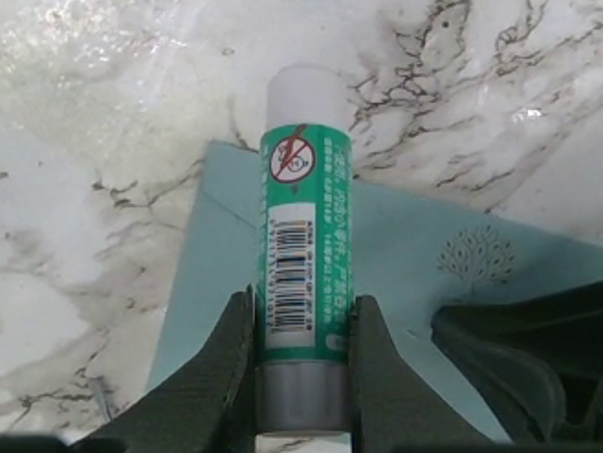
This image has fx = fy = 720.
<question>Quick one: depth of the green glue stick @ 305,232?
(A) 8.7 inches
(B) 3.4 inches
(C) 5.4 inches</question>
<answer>C</answer>
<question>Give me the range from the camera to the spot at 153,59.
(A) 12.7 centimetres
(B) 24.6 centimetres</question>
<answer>B</answer>
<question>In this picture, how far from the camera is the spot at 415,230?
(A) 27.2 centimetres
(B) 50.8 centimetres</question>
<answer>A</answer>
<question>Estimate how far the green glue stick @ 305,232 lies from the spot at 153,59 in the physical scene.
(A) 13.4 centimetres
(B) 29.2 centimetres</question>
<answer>A</answer>
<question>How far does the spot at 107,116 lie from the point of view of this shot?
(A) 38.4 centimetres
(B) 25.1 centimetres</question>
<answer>B</answer>
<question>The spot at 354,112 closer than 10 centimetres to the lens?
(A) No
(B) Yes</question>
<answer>A</answer>
